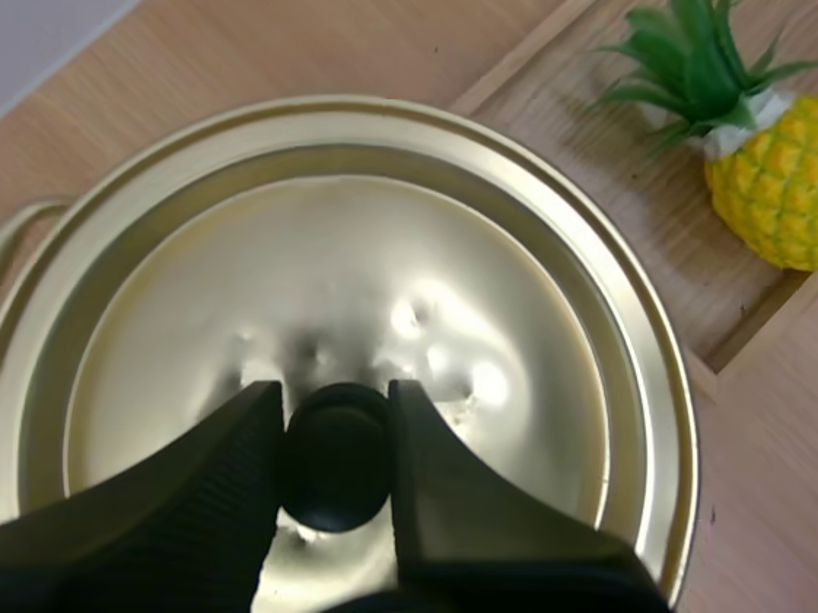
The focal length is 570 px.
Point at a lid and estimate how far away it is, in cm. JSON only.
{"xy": [309, 241], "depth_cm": 14.9}
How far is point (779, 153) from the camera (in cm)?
20.0
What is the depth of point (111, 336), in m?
0.144
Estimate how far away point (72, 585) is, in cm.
5.3
